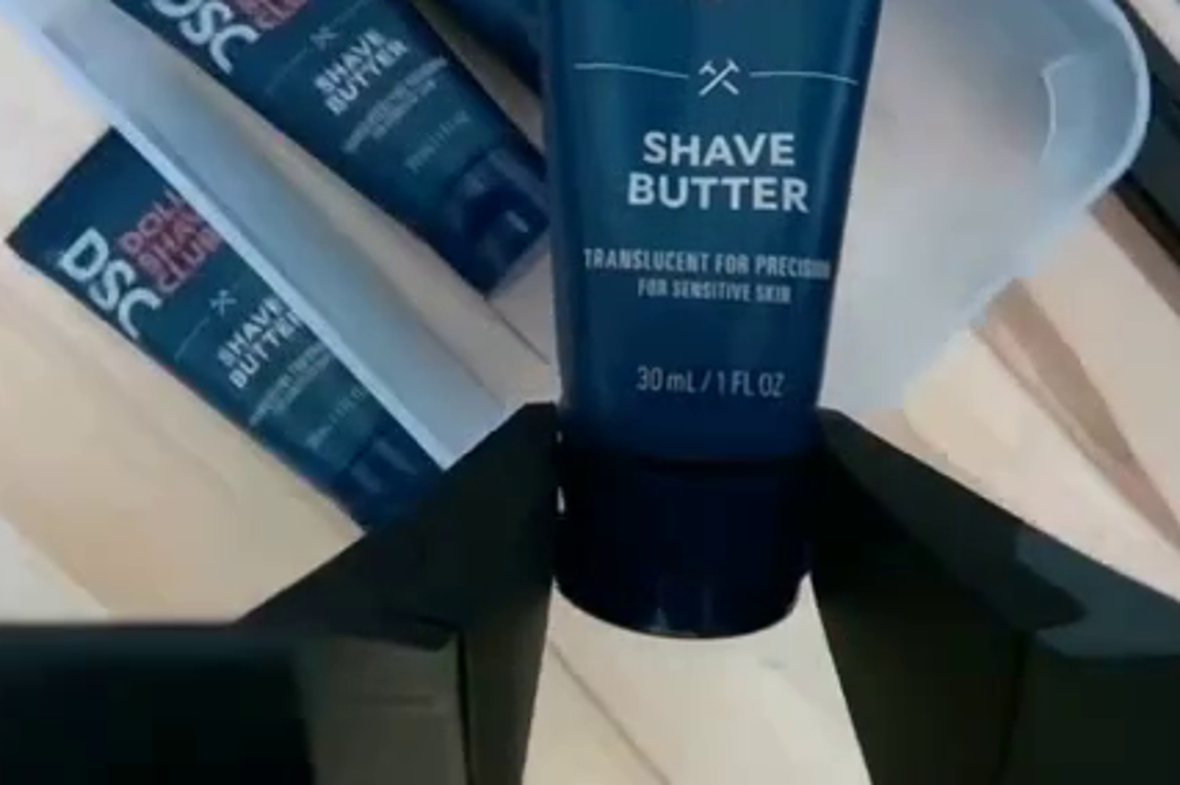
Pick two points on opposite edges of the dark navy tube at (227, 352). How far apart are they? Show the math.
Real span ~ 2.5 cm
Opposite edges: (192, 388), (280, 300)
Apparent span = sqrt((280 - 192)**2 + (388 - 300)**2) = 124 px
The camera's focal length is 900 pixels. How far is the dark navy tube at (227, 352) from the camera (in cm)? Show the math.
Depth = focal length * real span / apparent span = 900 * 2.5 / 124 = 18.1 cm
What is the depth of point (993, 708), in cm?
6.2
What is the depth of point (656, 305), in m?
0.084
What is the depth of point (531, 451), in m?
0.089
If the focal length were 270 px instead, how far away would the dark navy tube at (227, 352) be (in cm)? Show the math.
Depth = focal length * real span / apparent span = 270 * 2.5 / 124 = 5.4 cm
